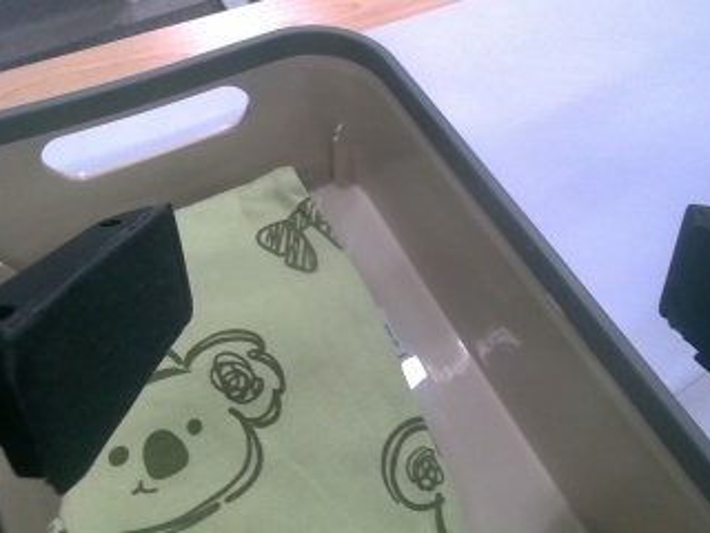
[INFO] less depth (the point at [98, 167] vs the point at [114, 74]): point at [98, 167]
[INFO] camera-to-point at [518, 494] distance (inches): 7.4
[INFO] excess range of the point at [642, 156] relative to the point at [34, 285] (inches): 8.6
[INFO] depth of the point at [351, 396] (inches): 7.0
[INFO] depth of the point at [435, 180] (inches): 7.4
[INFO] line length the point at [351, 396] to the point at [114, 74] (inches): 12.1
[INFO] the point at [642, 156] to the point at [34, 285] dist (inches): 12.5
